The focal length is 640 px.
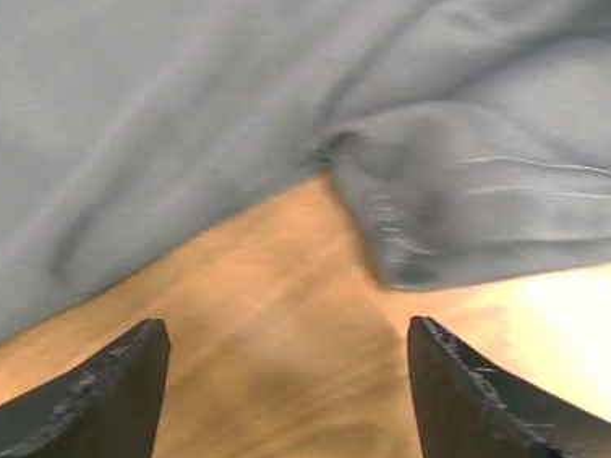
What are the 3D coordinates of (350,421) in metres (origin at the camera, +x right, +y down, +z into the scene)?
(0.012, 0.051, 0.164)

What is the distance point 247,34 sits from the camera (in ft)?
0.603

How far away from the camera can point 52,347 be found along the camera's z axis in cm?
17.3

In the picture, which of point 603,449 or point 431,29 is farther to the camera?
point 431,29

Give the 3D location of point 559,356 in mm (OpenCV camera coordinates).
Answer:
(65, 33, 163)

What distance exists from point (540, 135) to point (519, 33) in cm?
3.0

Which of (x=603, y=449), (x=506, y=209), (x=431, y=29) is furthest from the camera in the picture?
(x=431, y=29)

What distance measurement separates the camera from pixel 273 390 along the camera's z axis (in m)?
0.167

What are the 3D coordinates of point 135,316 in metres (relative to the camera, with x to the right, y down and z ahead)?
(-0.048, 0.024, 0.173)

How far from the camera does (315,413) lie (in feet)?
0.543

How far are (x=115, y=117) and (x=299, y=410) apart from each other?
98mm

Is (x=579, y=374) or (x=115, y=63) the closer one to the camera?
(x=579, y=374)

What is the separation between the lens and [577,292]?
0.541 ft

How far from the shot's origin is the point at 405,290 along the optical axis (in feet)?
0.539

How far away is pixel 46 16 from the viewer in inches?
7.45

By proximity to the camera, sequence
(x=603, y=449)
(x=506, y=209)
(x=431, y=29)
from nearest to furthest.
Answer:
(x=603, y=449)
(x=506, y=209)
(x=431, y=29)

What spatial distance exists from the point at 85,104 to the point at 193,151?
36 millimetres

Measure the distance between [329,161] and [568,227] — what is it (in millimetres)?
64

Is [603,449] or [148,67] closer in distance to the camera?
[603,449]

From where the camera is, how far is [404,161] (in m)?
0.162

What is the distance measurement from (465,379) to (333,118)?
9.2 cm

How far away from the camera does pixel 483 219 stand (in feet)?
0.509

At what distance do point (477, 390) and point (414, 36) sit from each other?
0.112 metres
